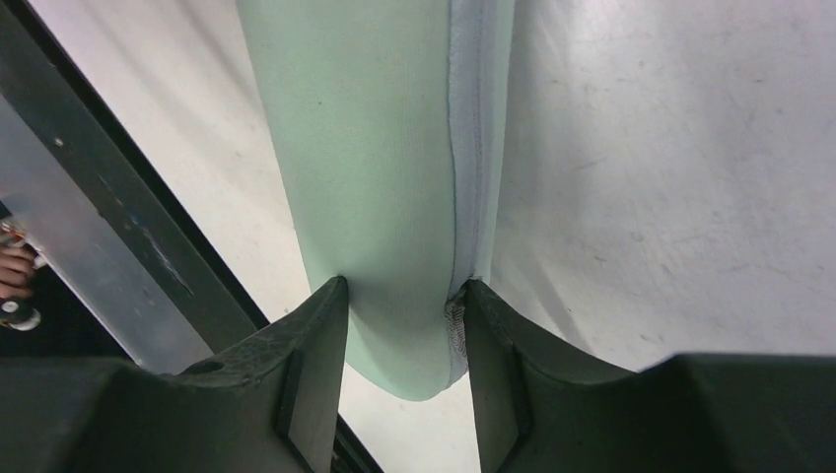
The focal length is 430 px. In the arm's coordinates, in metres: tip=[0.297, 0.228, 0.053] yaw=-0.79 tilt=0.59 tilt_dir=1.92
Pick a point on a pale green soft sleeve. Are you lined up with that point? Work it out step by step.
Pale green soft sleeve: pixel (349, 56)
Spot straight below the gripper: (406, 288)
Gap right in the image ≈ -0.017 m
Gap up in the image ≈ 0.074 m
Image right, in the arm's axes = (cos(yaw), sin(yaw)) = (cos(-0.79), sin(-0.79)) = (0.704, -0.710)
Image up, in the arm's axes = (-sin(yaw), cos(yaw)) = (0.710, 0.704)
Move = gap right × image right + gap up × image up = -0.017 × (0.704, -0.710) + 0.074 × (0.710, 0.704) = (0.041, 0.064) m
Target = tip + move = (0.297, 0.228) + (0.041, 0.064) = (0.338, 0.292) m
Distance to move = √(0.041² + 0.064²) = 0.076 m
Lined up (within 0.02 m)? 0.076 ≥ 0.02, so no
